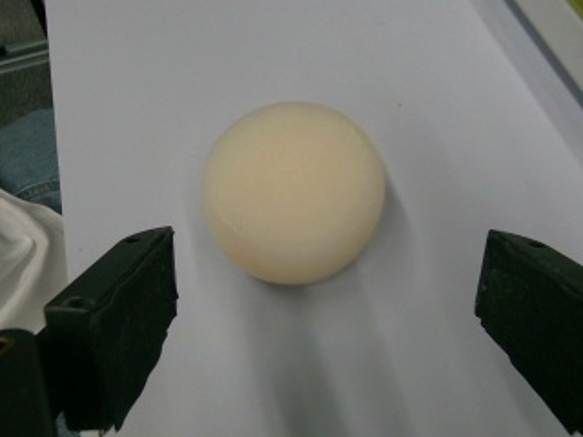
In the real scene, the surface at [434, 254] and the surface at [99, 250] are separated by 0.14 meters, point to point.
In this photo, of the surface at [186, 208] and the surface at [259, 44], the one closer to the camera is the surface at [186, 208].
Seen from the camera, the surface at [480, 75] lies at a depth of 0.19 meters.
From where the picture was taken, the surface at [434, 254] is about 0.16 meters away.
In this image, the depth of the surface at [99, 250] is roughly 0.17 meters.
